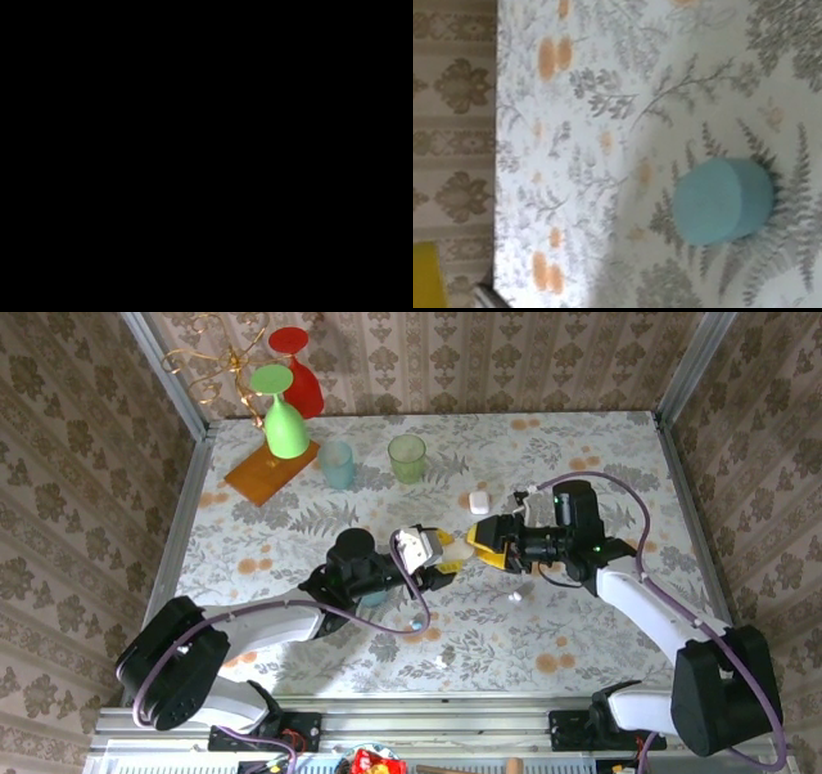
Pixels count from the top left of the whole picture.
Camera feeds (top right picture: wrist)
- What distance is the point at 541,38 from the camera at (inches)? Reply in plain English.
- Somewhere near 22.8 in.
- Between the point at 771,2 and the point at 503,140, what's the distance (inches)? Reply in plain English.
- Approximately 16.4 in.
- Depth of the point at 455,299 from the viewer (inches)? Reply in plain English.
- It's roughly 31.1 in from the lens.
- the point at 571,120 vs the point at 779,287, which is further away
Reply in plain English.
- The point at 571,120, I'd say.
- which one closer to camera, the point at 771,2 or the point at 463,28? Reply in plain English.
- It looks like the point at 771,2 is nearer.
